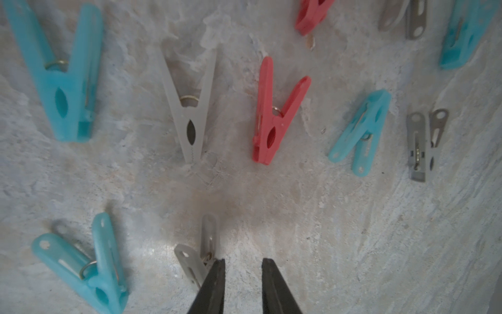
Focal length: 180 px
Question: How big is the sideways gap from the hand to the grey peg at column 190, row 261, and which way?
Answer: left by 1.4 inches

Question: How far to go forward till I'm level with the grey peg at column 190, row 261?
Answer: 0.5 inches

